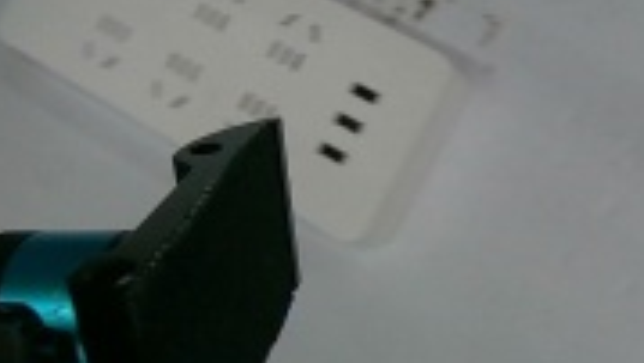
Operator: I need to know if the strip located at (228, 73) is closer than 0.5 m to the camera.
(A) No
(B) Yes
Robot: (B)
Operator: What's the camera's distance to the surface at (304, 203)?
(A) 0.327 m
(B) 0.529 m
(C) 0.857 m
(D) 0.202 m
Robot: (A)
